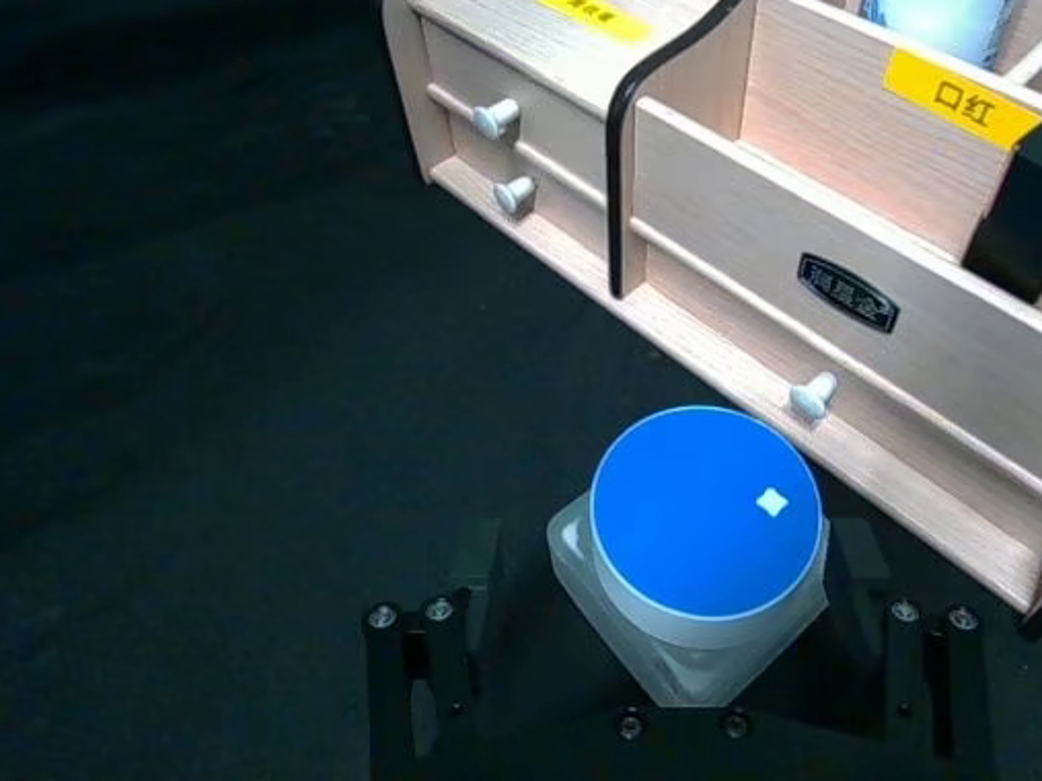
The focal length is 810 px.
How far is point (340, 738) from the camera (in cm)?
20.4
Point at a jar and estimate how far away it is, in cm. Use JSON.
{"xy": [705, 543], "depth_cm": 18.1}
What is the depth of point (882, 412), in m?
0.237
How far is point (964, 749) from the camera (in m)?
0.113
